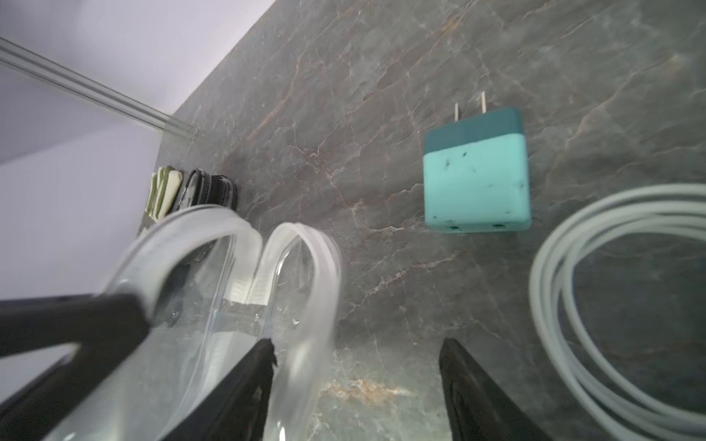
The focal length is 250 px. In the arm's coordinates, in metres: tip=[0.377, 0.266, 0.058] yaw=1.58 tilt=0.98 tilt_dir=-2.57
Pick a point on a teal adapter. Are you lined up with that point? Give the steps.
Teal adapter: pixel (476, 170)
Spot straight below the gripper: (410, 341)
Offset right in the picture ≈ 0.047 m
Offset up in the picture ≈ 0.067 m
Picture right, in the arm's axes = (cos(yaw), sin(yaw)) = (cos(1.58), sin(1.58)) = (-0.009, 1.000)
Picture up, in the arm's axes = (-sin(yaw), cos(yaw)) = (-1.000, -0.009)
Move = offset right × picture right + offset up × picture up = 0.047 × (-0.009, 1.000) + 0.067 × (-1.000, -0.009) = (-0.067, 0.046) m
Goal = tip + move = (0.377, 0.266) + (-0.067, 0.046) = (0.310, 0.312) m
Length of the move = √((-0.067)² + 0.046²) = 0.081 m
Lined up (within 0.02 m)? 0.081 ≥ 0.02, so no
